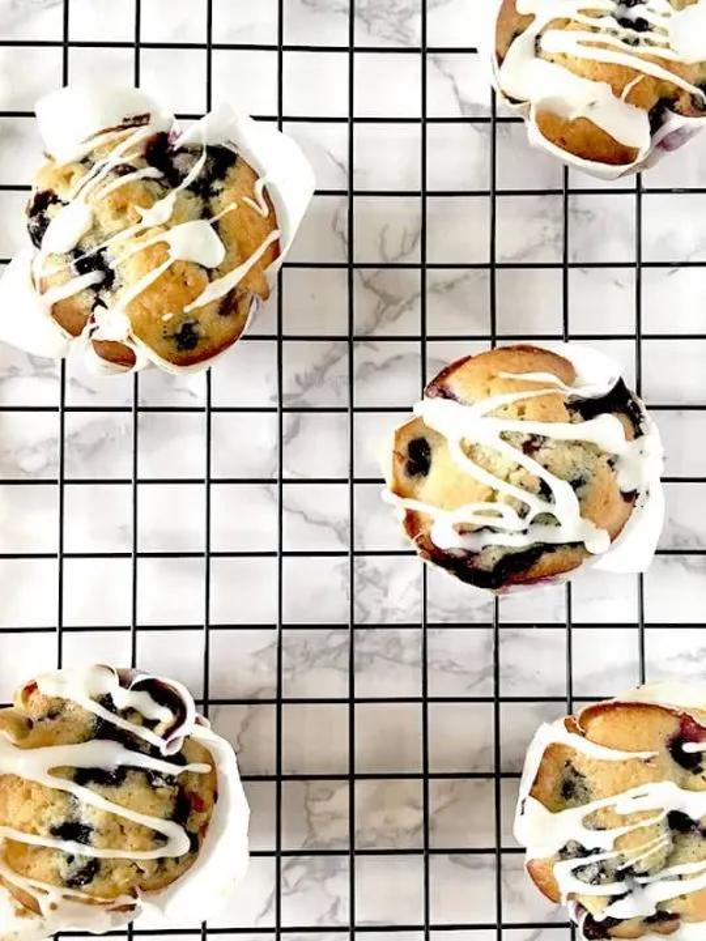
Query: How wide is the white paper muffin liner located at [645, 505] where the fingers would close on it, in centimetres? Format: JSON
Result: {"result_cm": 7}
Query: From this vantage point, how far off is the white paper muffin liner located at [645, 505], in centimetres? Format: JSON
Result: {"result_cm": 50}
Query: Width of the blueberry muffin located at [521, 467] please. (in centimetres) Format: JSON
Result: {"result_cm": 7}
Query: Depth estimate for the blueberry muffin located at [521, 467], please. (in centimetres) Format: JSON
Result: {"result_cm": 48}
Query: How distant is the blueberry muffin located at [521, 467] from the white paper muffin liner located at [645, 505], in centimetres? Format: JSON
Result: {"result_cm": 4}
